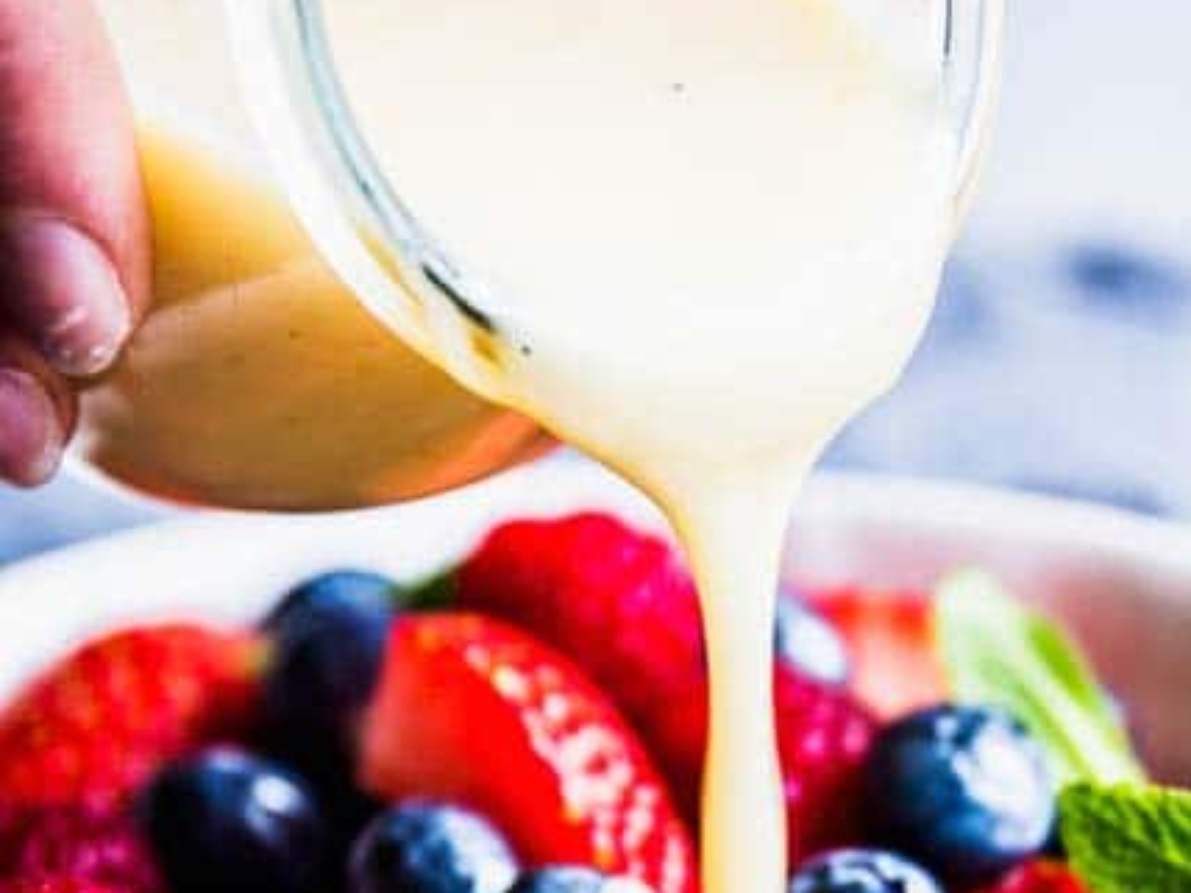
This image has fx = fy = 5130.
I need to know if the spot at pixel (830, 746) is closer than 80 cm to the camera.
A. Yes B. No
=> A
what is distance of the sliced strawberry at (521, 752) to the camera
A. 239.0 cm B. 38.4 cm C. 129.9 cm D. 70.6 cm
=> B
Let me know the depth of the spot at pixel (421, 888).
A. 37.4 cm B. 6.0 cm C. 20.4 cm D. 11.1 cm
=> A
